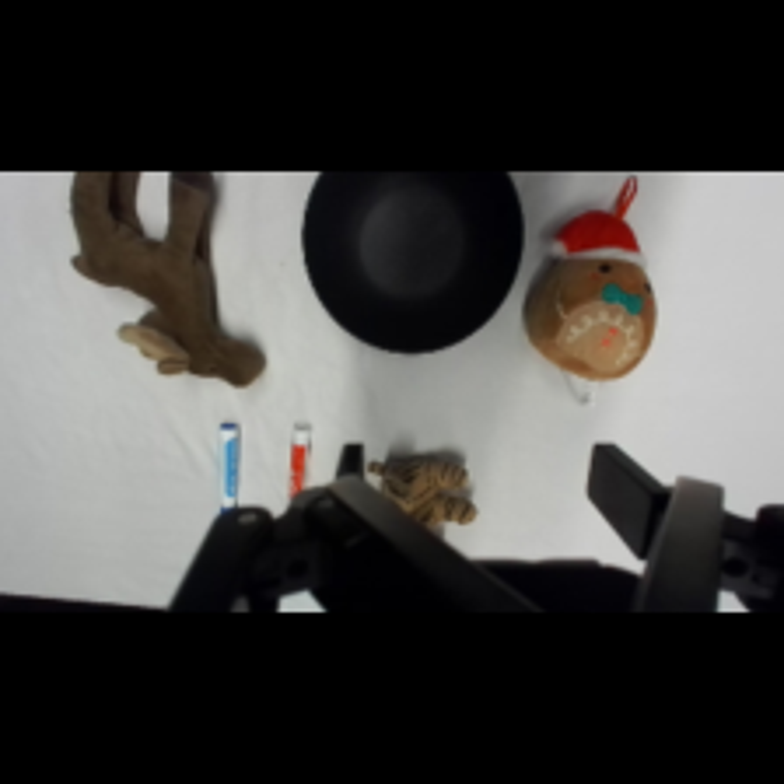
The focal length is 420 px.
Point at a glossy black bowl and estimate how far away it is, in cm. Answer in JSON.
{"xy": [414, 257], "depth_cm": 39.0}
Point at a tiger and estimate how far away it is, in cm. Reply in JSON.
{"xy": [425, 484], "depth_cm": 43.7}
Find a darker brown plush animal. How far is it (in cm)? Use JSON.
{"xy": [166, 281], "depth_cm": 35.7}
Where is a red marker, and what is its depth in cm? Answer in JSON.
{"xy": [299, 460], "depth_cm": 45.1}
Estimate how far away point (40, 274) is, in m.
0.40
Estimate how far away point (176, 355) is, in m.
0.37
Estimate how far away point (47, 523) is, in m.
0.49
